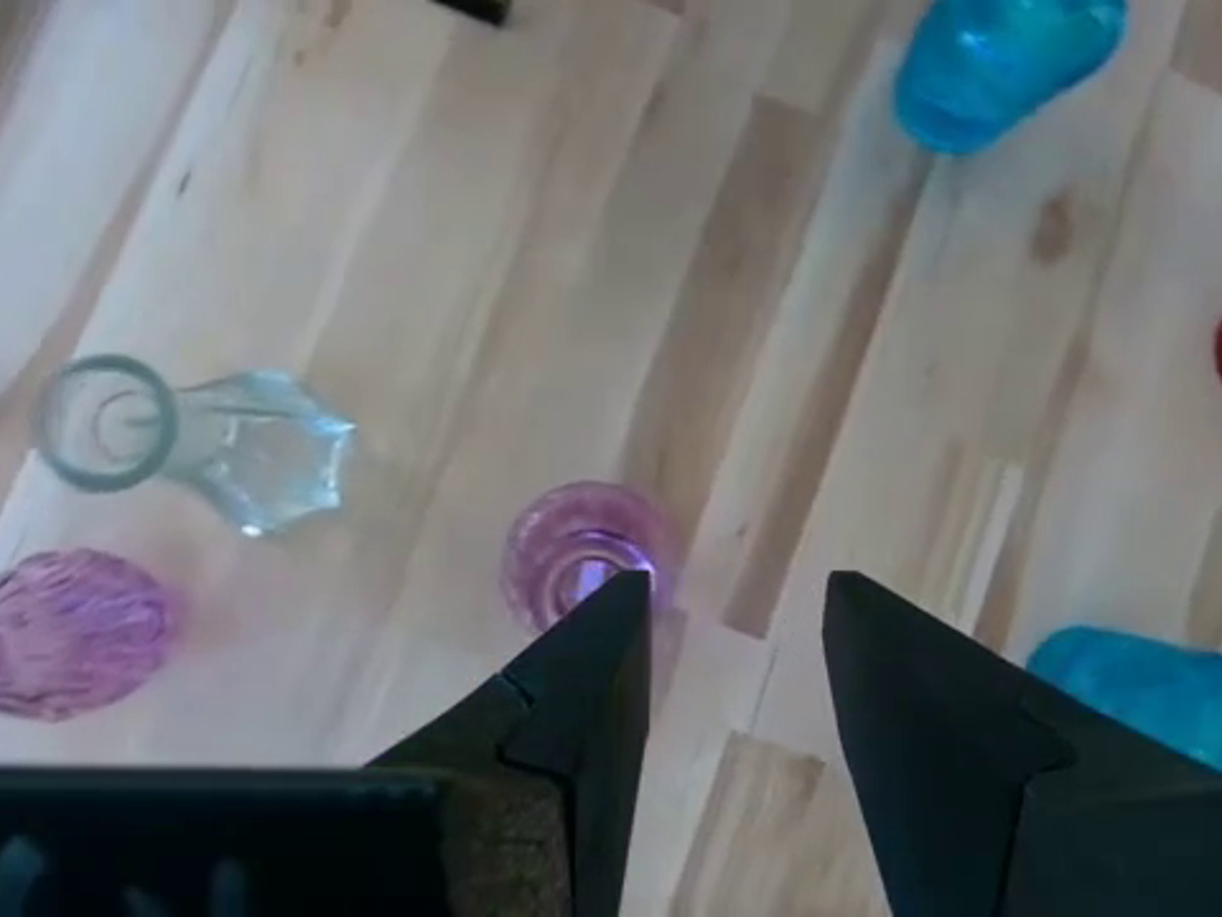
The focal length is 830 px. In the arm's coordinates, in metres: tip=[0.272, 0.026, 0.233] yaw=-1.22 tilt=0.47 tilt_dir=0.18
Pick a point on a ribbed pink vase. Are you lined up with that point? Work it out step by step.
Ribbed pink vase: pixel (54, 645)
Where the gripper would land: (651, 574)
Offset right in the image ~ -0.197 m
Offset up in the image ~ -0.021 m
Image right, in the arm's axes = (cos(yaw), sin(yaw)) = (cos(-1.22), sin(-1.22)) = (0.344, -0.939)
Image up, in the arm's axes = (-sin(yaw), cos(yaw)) = (0.939, 0.344)
Move = offset right * image right + offset up * image up = -0.197 * (0.344, -0.939) + (-0.021) * (0.939, 0.344) = (-0.087, 0.178) m
Goal = tip + move = (0.272, 0.026) + (-0.087, 0.178) = (0.185, 0.204) m
Distance to move = sqrt((-0.087)**2 + 0.178**2) = 0.198 m
Lined up (within 0.02 m)? 0.198 >= 0.02, so no
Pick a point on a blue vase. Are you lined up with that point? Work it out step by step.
Blue vase: pixel (1001, 52)
Where the gripper would land: (651, 574)
Offset right in the image ~ 0.126 m
Offset up in the image ~ 0.192 m
Image right, in the arm's axes = (cos(yaw), sin(yaw)) = (cos(-1.22), sin(-1.22)) = (0.344, -0.939)
Image up, in the arm's axes = (-sin(yaw), cos(yaw)) = (0.939, 0.344)
Move = offset right * image right + offset up * image up = 0.126 * (0.344, -0.939) + 0.192 * (0.939, 0.344) = (0.224, -0.052) m
Goal = tip + move = (0.272, 0.026) + (0.224, -0.052) = (0.496, -0.026) m
Distance to move = sqrt(0.224**2 + (-0.052)**2) = 0.230 m
Lined up (within 0.02 m)? 0.230 >= 0.02, so no
